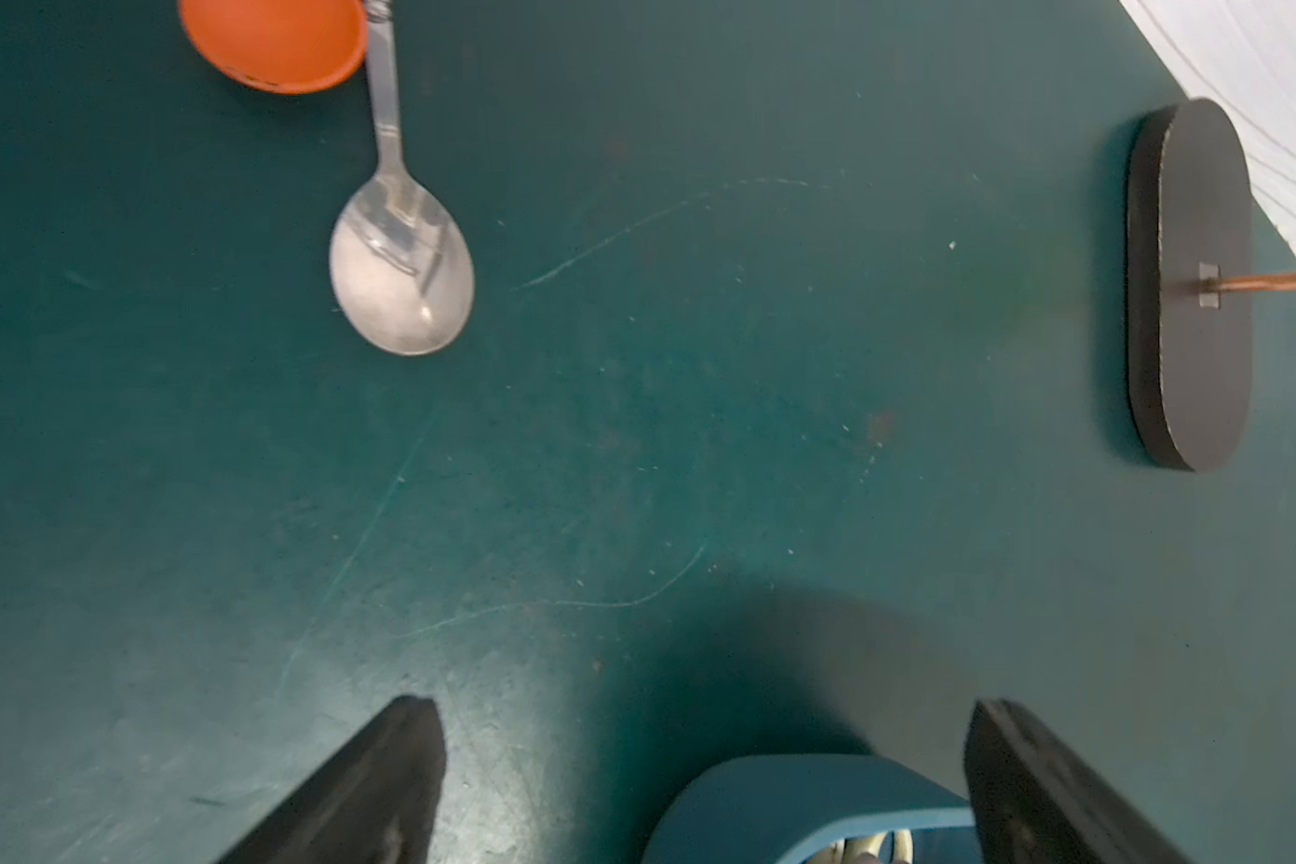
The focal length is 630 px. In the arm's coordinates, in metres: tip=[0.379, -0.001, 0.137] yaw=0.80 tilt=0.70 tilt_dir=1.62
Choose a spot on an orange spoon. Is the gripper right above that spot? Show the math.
Orange spoon: at (272, 11)
Going straight down, the gripper lands at: (517, 560)
Gap right in the picture ≈ -0.066 m
Gap up in the picture ≈ 0.144 m
Picture right, in the arm's axes = (cos(yaw), sin(yaw)) = (cos(0.80), sin(0.80)) = (0.697, 0.717)
Picture up, in the arm's axes = (-sin(yaw), cos(yaw)) = (-0.717, 0.697)
Move = gap right × picture right + gap up × picture up = -0.066 × (0.697, 0.717) + 0.144 × (-0.717, 0.697) = (-0.149, 0.053) m
Goal = tip + move = (0.379, -0.001) + (-0.149, 0.053) = (0.230, 0.052) m
Length of the move = √((-0.149)² + 0.053²) = 0.158 m
Lined up (within 0.02 m)? 0.158 ≥ 0.02, so no
